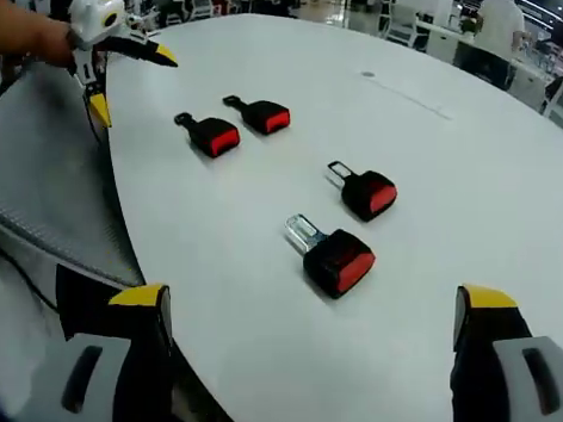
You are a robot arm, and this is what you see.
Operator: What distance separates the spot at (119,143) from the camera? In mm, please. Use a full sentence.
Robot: The spot at (119,143) has a depth from the camera of 377 millimeters.
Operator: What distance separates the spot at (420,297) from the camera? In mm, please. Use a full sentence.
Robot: The spot at (420,297) has a depth from the camera of 202 millimeters.
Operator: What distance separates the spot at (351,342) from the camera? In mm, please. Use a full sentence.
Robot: The spot at (351,342) has a depth from the camera of 181 millimeters.
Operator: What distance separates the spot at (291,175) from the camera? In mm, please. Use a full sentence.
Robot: The spot at (291,175) has a depth from the camera of 319 millimeters.
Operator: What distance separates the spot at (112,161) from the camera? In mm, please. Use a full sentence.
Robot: The spot at (112,161) has a depth from the camera of 345 millimeters.
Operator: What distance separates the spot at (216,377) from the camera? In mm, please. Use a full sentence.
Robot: The spot at (216,377) has a depth from the camera of 162 millimeters.
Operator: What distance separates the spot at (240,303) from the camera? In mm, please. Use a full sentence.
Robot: The camera is separated from the spot at (240,303) by 207 millimeters.
